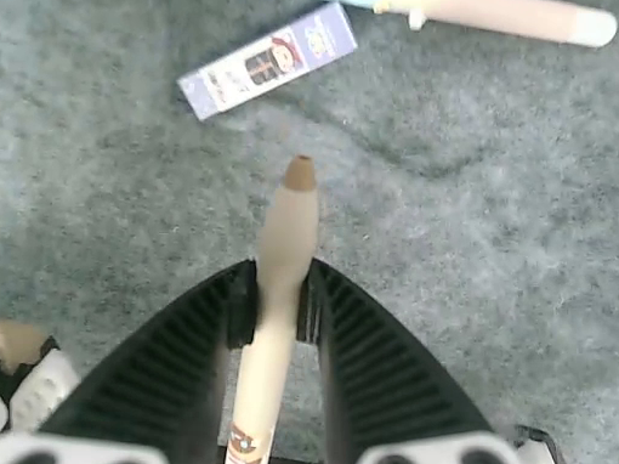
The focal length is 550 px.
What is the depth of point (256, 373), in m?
0.131
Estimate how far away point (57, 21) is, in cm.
18.9
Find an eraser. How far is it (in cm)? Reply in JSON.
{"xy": [317, 39], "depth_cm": 18.5}
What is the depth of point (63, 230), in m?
0.226
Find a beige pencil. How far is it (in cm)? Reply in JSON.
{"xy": [289, 231], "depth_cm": 12.0}
